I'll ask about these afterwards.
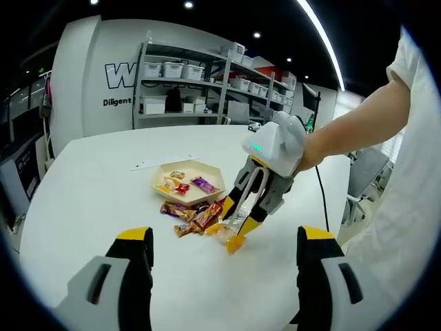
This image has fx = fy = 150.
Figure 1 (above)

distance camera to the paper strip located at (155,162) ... 50.9 cm
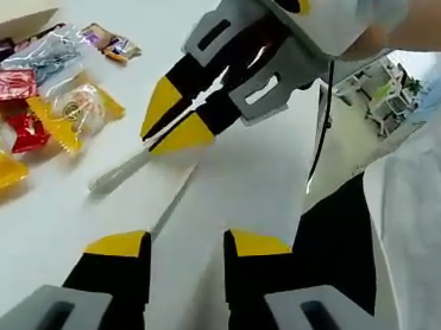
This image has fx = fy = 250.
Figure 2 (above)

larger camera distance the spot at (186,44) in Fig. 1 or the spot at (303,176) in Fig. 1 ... The spot at (186,44) in Fig. 1
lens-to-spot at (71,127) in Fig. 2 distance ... 14.1 cm
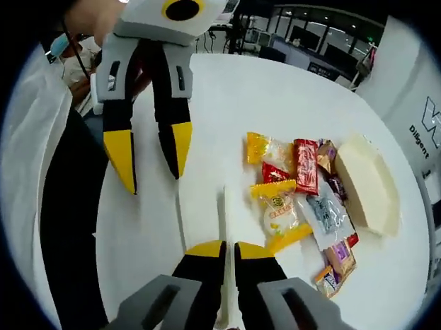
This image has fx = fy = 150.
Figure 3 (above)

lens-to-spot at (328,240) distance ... 10.6 cm
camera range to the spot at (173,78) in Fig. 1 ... 179.5 cm
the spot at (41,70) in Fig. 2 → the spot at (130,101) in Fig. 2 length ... 8.4 cm
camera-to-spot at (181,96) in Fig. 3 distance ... 11.9 cm
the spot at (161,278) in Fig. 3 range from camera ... 5.0 cm
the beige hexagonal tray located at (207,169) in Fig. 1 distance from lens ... 48.3 cm
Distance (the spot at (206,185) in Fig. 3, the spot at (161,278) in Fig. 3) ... 11.4 cm
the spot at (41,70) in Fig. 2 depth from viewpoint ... 15.3 cm
